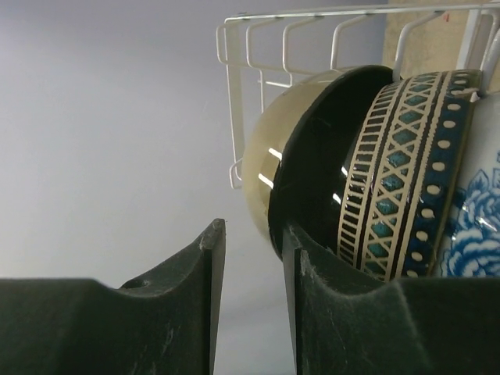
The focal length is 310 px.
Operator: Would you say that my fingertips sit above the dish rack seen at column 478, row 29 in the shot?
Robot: nope
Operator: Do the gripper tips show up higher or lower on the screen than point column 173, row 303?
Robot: higher
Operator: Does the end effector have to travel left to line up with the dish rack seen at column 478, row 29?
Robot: nope
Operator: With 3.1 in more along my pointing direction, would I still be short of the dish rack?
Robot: yep
